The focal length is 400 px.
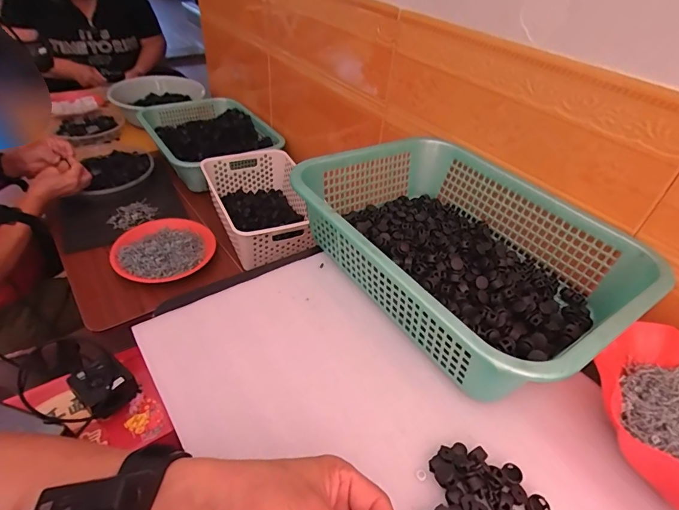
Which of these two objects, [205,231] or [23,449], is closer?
[23,449]

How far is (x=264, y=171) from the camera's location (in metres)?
1.033

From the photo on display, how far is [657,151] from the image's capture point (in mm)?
436

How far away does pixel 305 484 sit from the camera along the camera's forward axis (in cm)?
26.0

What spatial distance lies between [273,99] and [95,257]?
66.9cm

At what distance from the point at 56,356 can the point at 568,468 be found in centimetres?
111.8

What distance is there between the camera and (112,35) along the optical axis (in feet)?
5.849

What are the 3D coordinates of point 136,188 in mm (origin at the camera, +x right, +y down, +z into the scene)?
(-501, -165, 989)

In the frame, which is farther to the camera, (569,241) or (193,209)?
(193,209)

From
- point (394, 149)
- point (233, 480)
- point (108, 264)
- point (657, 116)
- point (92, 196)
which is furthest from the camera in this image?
point (92, 196)

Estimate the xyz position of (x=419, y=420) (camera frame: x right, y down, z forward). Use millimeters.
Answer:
(75, 154, 373)

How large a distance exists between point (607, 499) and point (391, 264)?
265 millimetres

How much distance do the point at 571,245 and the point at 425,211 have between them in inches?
8.10

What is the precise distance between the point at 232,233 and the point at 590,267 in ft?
1.939

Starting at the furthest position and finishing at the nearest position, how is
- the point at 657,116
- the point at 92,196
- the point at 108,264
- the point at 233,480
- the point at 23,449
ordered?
the point at 92,196 → the point at 108,264 → the point at 657,116 → the point at 23,449 → the point at 233,480

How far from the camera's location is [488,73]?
0.566 m

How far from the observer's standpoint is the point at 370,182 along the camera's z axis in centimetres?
61.8

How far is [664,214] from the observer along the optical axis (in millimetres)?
452

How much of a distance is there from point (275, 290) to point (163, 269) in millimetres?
410

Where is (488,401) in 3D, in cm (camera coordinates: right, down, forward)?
(14.5, 14.2, 38.9)

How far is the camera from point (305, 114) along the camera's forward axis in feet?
3.903

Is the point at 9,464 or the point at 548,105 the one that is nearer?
the point at 9,464

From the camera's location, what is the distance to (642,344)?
0.429 metres
